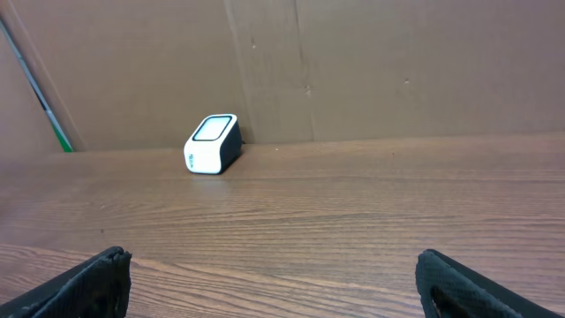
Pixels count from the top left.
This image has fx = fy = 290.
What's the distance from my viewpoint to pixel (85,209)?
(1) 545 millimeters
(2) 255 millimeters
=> 1
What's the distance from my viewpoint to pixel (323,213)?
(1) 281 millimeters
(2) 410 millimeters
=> 2
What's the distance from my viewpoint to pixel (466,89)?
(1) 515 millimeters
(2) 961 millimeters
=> 1
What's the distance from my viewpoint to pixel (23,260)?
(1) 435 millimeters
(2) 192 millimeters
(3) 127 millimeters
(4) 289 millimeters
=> 1
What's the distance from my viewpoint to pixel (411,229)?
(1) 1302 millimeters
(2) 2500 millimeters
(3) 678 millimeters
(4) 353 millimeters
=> 4
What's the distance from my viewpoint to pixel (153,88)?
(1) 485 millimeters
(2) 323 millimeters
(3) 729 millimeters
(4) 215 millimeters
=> 3
